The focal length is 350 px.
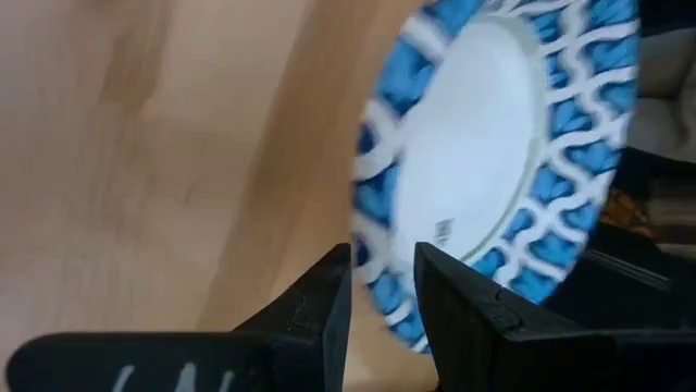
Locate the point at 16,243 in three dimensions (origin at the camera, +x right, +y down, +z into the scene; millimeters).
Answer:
(-87, 11, 91)

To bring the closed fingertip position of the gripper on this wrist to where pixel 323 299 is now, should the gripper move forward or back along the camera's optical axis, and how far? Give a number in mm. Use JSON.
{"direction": "back", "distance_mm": 41}

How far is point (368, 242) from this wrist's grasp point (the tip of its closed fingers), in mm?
8

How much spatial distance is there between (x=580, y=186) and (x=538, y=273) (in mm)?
54

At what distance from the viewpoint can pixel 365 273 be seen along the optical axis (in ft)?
0.366

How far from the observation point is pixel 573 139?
191 mm

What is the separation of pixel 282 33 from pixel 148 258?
0.084m

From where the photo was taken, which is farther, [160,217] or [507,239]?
[507,239]

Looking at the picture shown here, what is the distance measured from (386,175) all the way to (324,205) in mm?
48

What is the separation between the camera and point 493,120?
17.3 centimetres

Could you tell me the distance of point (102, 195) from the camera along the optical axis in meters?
0.098

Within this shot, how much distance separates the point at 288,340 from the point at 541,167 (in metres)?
0.197

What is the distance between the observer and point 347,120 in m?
0.138

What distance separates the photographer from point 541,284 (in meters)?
0.189

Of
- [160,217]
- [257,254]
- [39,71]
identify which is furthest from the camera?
[257,254]

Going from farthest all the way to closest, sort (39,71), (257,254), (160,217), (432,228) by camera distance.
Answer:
(432,228) > (257,254) > (160,217) > (39,71)

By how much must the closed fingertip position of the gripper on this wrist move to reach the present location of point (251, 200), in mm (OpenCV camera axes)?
(-45, -19, 16)

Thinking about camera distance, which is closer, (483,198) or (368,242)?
(368,242)

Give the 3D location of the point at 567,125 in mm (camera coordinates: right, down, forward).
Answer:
(117, -40, 189)

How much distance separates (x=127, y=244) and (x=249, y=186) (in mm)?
41

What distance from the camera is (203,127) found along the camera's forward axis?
10.8 cm

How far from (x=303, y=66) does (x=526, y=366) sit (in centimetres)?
10.7

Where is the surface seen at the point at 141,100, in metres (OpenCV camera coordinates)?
(-0.058, -0.027, 0.097)

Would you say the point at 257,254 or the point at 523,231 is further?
the point at 523,231

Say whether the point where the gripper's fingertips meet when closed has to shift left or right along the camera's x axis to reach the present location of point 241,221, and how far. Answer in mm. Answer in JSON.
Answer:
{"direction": "left", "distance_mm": 49}

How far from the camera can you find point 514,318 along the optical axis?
2.41 inches

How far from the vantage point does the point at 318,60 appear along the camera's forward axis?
0.122 metres
